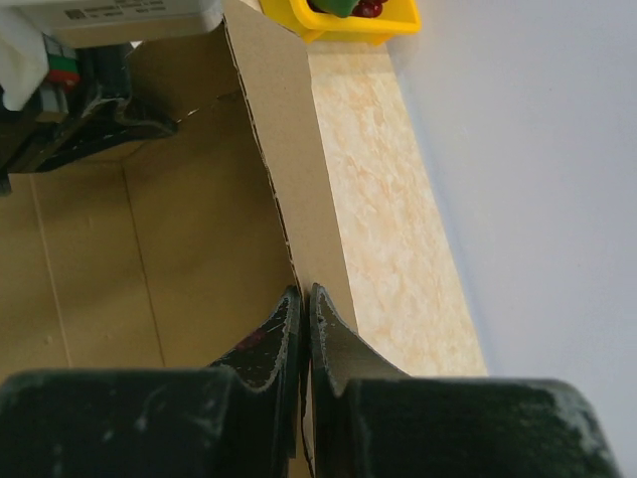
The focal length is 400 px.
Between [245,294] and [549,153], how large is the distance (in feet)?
1.529

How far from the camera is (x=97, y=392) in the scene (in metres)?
0.032

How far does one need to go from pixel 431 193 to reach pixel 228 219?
0.442 m

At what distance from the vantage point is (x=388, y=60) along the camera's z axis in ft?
1.931

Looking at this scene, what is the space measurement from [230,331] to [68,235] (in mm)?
127

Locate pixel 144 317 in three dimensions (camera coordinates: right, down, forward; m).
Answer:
(-0.127, 0.057, 0.285)

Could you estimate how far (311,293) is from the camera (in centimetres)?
13.6

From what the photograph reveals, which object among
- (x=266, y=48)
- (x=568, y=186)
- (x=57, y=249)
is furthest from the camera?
(x=568, y=186)

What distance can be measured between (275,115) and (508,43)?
1.581ft

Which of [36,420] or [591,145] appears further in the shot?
[591,145]

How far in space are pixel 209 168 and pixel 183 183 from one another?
0.027 metres

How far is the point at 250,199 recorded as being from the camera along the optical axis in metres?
0.230

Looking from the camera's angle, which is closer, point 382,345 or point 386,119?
point 382,345

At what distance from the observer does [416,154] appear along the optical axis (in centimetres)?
60.1

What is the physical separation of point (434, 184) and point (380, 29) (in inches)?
9.74

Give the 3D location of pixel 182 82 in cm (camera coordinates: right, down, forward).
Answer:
(-6.8, -7.9, 19.7)

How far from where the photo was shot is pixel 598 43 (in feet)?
1.466

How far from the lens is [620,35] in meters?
0.433

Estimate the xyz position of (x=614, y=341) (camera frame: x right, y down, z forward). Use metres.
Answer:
(0.408, 0.142, 0.538)

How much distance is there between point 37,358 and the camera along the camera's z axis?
0.779 ft

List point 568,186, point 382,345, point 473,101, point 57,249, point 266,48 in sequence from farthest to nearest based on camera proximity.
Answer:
point 473,101 > point 568,186 > point 382,345 > point 57,249 > point 266,48

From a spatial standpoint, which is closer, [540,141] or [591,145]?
[591,145]

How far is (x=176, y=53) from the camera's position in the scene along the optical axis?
0.563 feet
